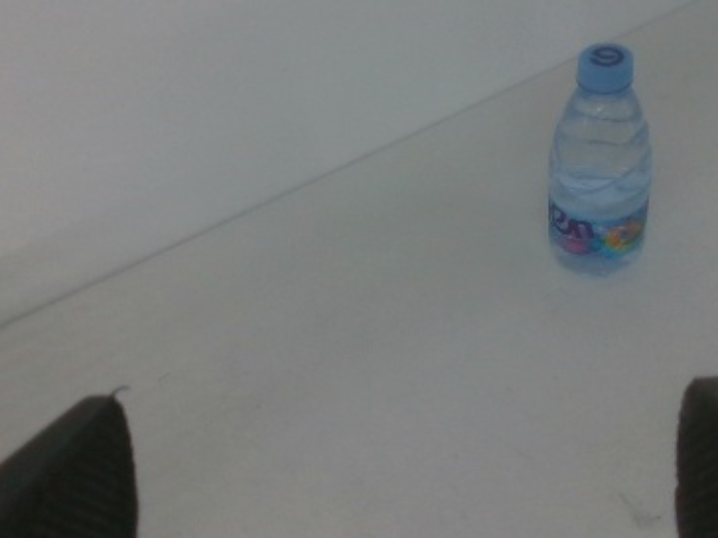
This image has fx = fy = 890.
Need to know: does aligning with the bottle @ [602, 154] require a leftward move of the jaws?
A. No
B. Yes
A.
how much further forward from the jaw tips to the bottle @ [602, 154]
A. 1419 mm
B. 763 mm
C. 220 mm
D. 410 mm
D.
